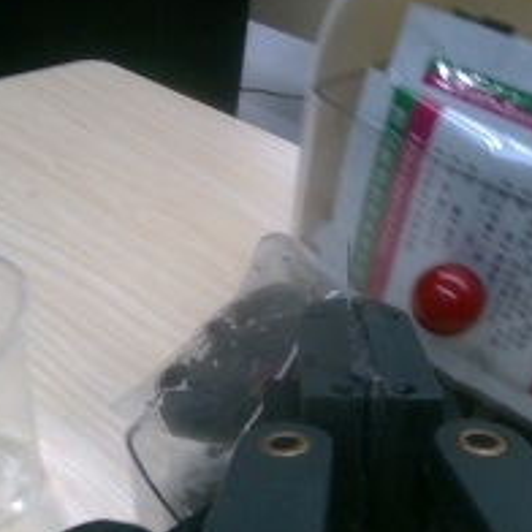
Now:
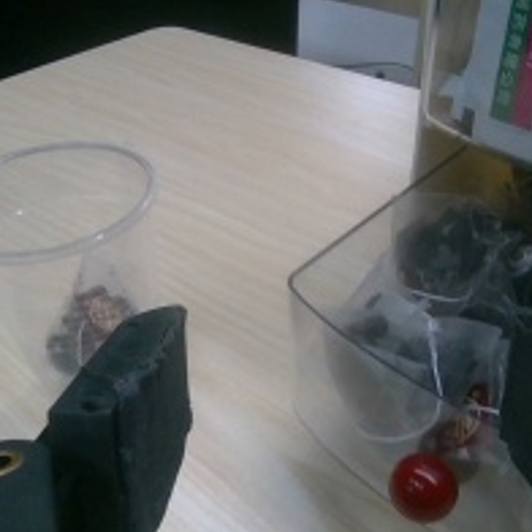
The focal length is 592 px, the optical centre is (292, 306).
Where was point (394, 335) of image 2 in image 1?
hidden
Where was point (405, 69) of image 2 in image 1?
hidden
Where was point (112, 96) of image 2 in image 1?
[24, 135]
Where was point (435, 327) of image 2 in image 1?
hidden
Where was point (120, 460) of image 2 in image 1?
on the gripper
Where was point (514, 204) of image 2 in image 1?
hidden
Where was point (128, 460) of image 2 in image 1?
on the gripper
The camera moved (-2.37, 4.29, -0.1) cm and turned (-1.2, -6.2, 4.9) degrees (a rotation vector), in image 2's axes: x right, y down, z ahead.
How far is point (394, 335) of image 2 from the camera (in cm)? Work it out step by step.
Match in image 1: hidden, so can't triangulate
Depth: about 17.1 cm
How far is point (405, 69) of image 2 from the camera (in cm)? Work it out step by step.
Match in image 1: hidden, so can't triangulate
Depth: about 207.2 cm
